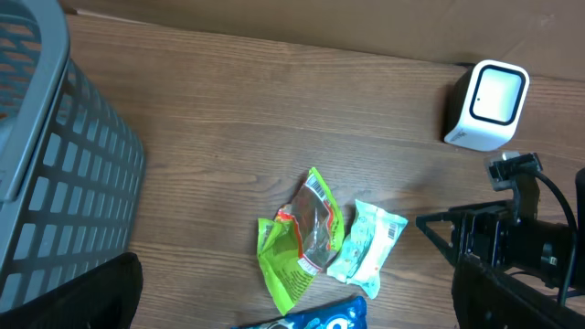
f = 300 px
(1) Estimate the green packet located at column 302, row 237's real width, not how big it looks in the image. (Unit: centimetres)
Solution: 10.2
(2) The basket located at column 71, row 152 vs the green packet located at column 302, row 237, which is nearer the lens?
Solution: basket
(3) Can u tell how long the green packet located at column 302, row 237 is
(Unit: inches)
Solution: 5.7
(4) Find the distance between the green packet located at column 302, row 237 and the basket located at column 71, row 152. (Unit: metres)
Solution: 0.278
